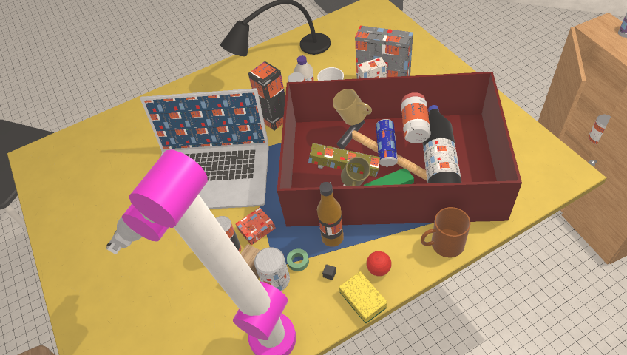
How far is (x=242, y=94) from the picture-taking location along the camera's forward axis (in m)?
1.50

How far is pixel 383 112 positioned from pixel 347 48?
0.38m

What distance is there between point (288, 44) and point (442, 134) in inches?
30.31

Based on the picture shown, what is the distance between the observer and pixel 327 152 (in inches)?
57.33

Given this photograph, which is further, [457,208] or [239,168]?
[239,168]

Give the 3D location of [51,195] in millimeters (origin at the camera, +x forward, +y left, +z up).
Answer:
(1613, 807, -56)

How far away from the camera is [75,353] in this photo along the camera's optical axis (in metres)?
1.29

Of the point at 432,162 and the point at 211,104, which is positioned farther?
the point at 211,104

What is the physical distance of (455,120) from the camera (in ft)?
5.35

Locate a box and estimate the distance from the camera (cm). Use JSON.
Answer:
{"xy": [341, 159], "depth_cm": 144.7}

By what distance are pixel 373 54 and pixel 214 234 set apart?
37.13 inches

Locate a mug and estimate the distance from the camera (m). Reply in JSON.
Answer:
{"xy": [449, 225], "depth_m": 1.386}

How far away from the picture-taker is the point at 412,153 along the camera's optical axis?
1570 millimetres

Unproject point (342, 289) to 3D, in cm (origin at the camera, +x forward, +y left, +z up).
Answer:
(129.2, -7.2, -27.6)

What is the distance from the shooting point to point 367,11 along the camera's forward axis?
6.631 feet

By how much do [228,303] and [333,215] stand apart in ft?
1.16

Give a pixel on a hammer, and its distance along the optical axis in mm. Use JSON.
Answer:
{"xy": [374, 147], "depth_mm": 1521}

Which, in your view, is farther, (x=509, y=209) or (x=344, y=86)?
(x=344, y=86)

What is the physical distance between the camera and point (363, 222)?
1432 mm

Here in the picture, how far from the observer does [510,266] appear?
233.6 centimetres
